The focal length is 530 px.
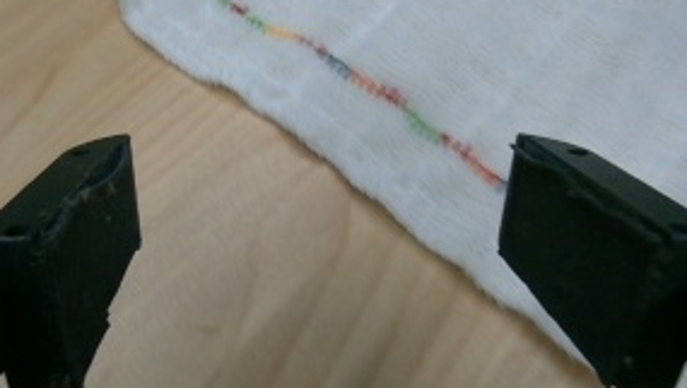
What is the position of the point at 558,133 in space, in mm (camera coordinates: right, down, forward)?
(63, -18, 162)

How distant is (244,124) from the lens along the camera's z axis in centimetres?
16.3

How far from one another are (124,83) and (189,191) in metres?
0.049

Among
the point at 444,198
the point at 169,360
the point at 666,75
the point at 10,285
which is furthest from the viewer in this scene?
the point at 666,75

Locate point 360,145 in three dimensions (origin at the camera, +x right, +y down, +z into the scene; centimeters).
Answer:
(0.5, -1.5, 16.0)

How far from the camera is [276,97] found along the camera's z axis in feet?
0.548

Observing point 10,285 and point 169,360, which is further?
point 169,360

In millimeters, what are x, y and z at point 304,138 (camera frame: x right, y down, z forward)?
(-12, -17, 161)

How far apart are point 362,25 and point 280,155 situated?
0.058 meters

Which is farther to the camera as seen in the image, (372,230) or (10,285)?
(372,230)

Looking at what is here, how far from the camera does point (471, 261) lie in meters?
0.146

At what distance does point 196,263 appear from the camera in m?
0.142

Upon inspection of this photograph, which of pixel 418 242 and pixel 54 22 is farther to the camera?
pixel 54 22

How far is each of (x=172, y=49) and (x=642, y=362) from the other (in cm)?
16.0

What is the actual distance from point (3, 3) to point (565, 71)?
20.3 cm

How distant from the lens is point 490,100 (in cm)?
16.8

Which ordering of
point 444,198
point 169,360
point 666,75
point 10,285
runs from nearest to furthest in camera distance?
1. point 10,285
2. point 169,360
3. point 444,198
4. point 666,75

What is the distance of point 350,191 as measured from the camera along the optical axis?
154 millimetres

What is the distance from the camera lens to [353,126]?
16.3cm

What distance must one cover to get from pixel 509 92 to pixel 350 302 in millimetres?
83

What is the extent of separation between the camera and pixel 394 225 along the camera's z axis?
150 millimetres

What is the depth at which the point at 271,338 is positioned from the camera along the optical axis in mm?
134

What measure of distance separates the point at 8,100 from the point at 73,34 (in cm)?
3.3
